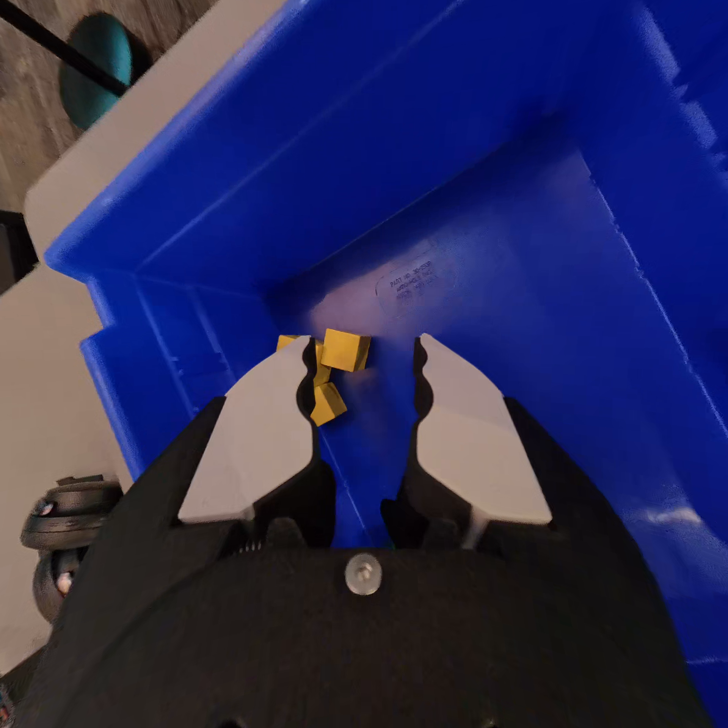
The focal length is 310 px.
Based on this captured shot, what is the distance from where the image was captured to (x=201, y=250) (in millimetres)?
135

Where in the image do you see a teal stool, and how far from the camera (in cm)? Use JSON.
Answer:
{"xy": [94, 71], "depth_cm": 101.5}

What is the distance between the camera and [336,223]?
0.16 meters

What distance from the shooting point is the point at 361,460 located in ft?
0.62

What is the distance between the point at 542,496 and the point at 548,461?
1.1 centimetres

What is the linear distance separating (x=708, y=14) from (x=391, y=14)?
3.25 inches

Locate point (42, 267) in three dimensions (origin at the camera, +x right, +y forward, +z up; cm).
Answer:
(-34.7, 33.0, 10.4)

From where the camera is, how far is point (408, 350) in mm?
174

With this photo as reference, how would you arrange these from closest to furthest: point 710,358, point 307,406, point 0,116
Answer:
1. point 307,406
2. point 710,358
3. point 0,116

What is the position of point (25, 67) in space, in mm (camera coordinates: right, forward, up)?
(-1408, 1270, 1234)

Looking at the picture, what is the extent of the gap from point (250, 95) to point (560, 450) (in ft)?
0.41

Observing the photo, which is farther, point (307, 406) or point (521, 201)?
point (521, 201)

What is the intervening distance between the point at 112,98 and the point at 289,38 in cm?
153.1

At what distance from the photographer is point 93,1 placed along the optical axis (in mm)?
1132

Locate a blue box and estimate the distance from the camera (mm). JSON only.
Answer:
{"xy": [299, 165], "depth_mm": 115}

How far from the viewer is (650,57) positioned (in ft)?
0.32

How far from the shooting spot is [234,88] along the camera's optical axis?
0.08 m

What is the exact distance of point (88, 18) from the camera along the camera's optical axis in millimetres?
1040

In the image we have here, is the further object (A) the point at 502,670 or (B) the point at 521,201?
(B) the point at 521,201
